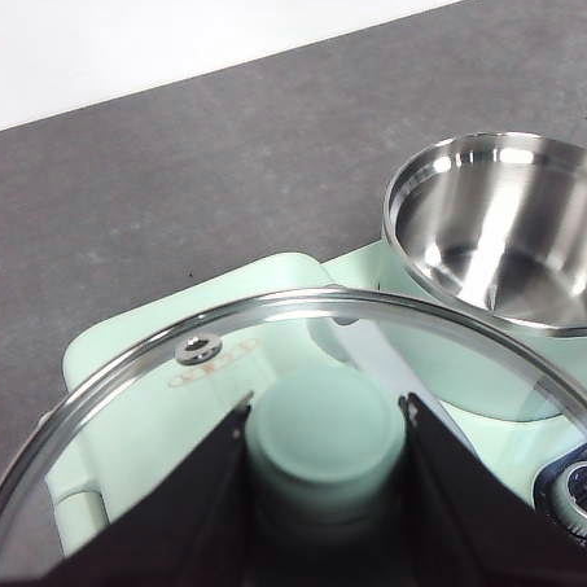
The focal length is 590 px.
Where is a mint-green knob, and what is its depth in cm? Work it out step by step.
Pixel: (324, 430)
Edges: (325, 367), (325, 534)
Size in the image = 534 - 367 = 167 px
Actual size ~ 3.0 cm
Distance from the camera = focal length * actual size / size in the image = 590 * 3.0 / 167 = 10.6 cm
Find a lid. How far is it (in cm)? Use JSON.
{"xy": [279, 419], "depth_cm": 10.6}
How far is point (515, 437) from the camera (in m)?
0.325
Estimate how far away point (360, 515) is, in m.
0.101
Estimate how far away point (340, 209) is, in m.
0.540
